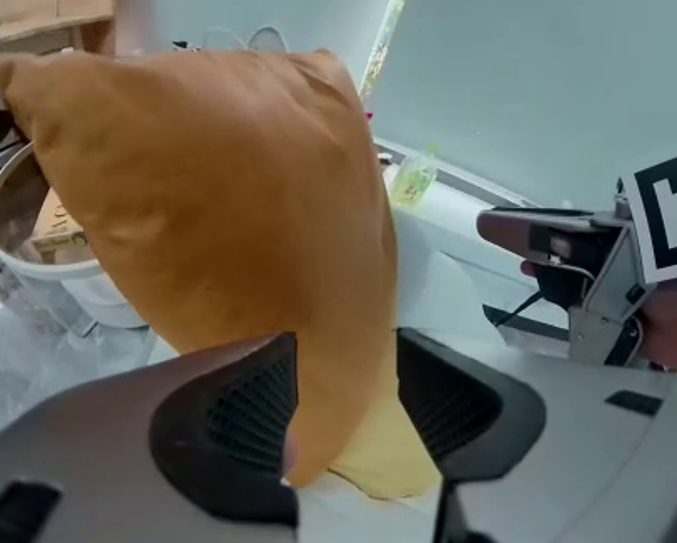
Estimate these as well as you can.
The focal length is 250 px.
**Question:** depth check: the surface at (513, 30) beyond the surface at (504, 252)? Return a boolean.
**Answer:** False

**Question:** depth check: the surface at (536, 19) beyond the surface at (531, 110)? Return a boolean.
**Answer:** False

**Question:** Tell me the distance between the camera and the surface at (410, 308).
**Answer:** Around 688mm

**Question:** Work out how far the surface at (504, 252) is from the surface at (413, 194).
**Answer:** Around 387mm

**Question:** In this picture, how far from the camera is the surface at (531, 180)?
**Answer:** Around 748mm

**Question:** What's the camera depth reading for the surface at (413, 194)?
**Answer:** Around 694mm

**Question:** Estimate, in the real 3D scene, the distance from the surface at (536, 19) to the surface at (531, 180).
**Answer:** Around 554mm

